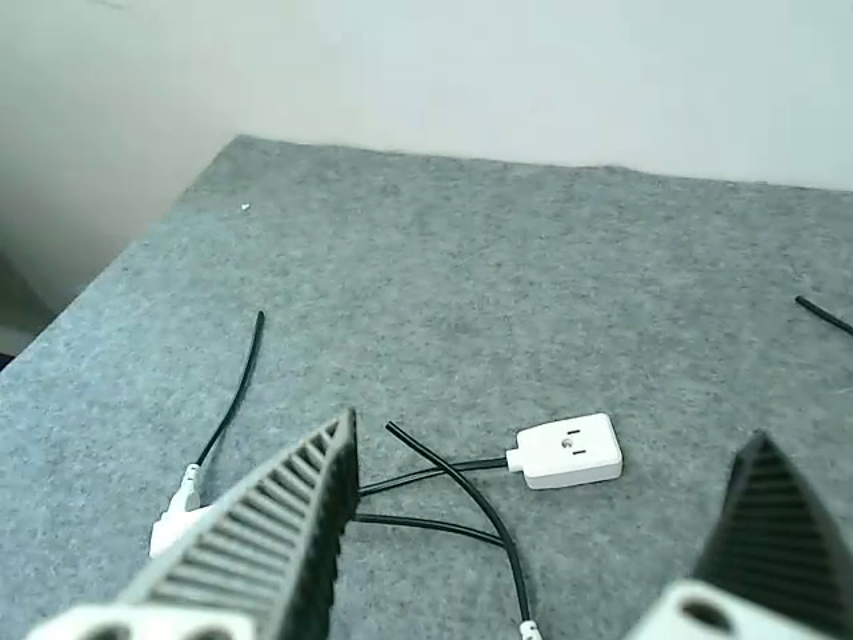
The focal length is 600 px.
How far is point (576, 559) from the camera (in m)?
0.293
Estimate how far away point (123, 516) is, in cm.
33.9
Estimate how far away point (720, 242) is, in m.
0.427
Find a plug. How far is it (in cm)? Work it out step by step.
Pixel: (573, 452)
Edge pixels: (508, 463), (617, 443)
Apparent size = √((617 − 508)² + (463 − 443)²) = 111 px
Actual size ≈ 5.6 cm
Depth = focal length × actual size ÷ apparent size = 600 × 5.6 ÷ 111 = 30.3 cm
